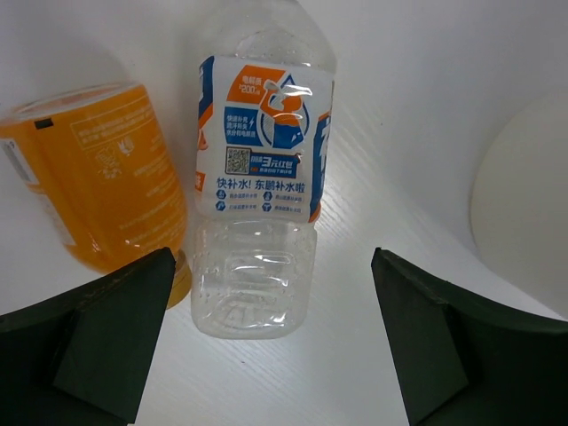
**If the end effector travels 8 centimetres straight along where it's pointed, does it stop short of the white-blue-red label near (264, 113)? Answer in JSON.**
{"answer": false}

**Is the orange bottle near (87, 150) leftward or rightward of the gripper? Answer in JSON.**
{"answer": "left"}

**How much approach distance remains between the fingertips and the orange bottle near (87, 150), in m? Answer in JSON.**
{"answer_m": 0.024}

